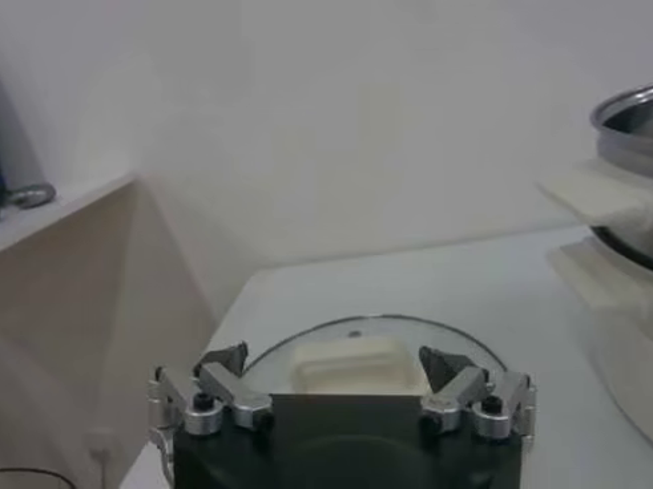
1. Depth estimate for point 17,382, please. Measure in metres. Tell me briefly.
The scene depth at point 17,382 is 0.947 m.
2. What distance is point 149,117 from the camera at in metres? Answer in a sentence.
From the viewpoint of this photo, point 149,117 is 0.684 m away.
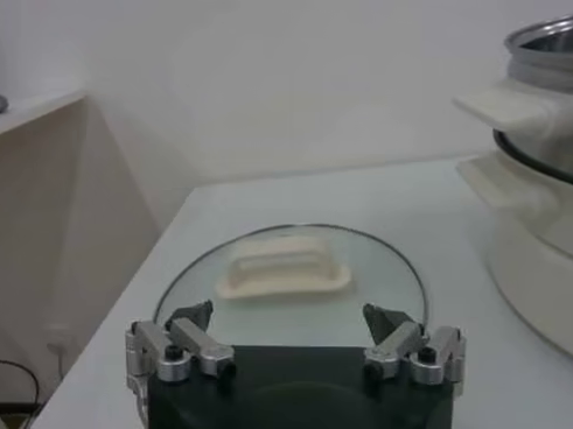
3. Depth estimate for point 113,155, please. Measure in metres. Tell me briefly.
The scene depth at point 113,155 is 0.721 m.
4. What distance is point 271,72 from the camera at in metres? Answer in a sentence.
From the viewpoint of this photo, point 271,72 is 0.625 m away.
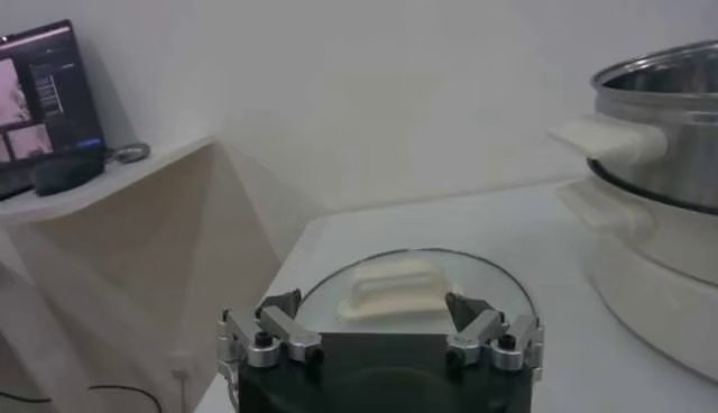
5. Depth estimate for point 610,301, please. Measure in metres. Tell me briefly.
The scene depth at point 610,301 is 0.353 m.
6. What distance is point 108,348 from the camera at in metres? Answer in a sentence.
From the viewpoint of this photo, point 108,348 is 1.025 m away.
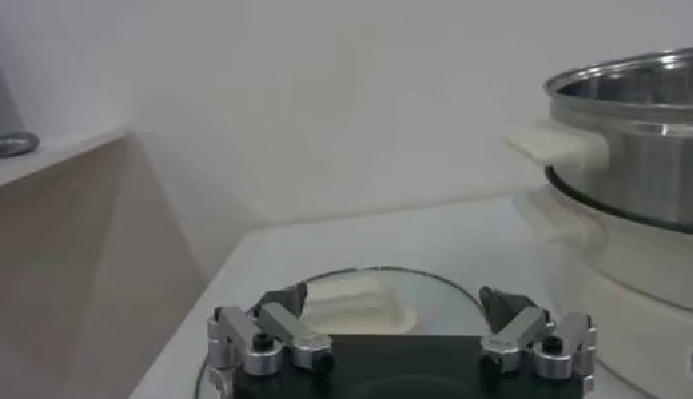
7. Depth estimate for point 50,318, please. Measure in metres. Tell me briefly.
The scene depth at point 50,318 is 0.880 m.
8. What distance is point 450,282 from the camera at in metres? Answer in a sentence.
From the viewpoint of this photo, point 450,282 is 0.494 m away.
